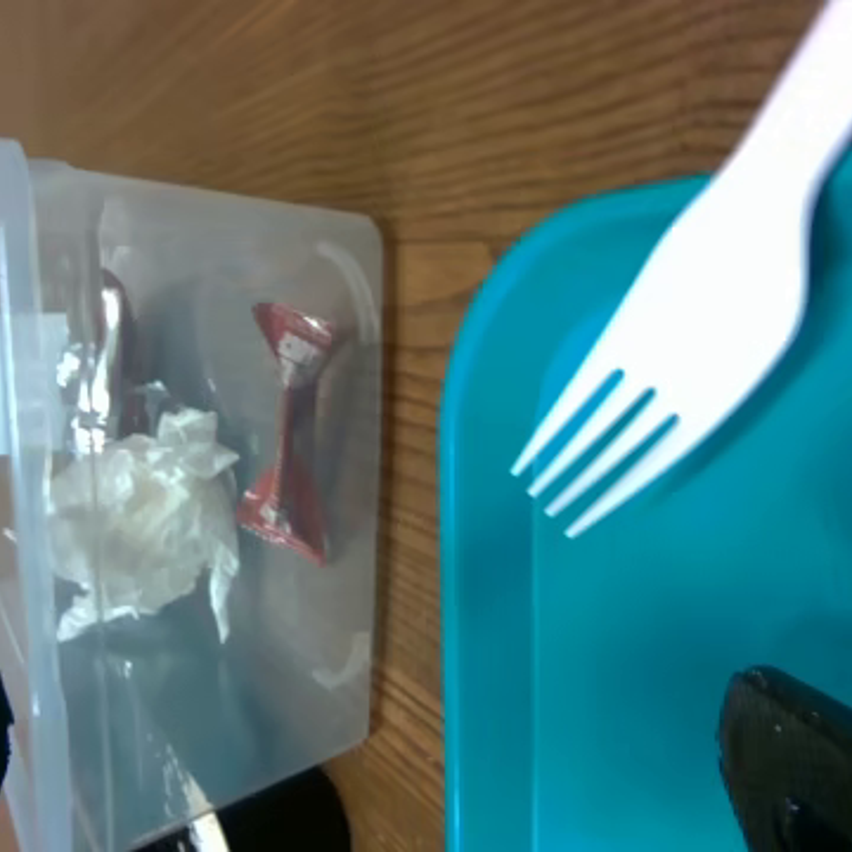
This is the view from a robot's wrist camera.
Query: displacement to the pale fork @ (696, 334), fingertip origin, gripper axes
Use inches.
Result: 2.0 inches right, then 1.4 inches up, then 1.5 inches forward
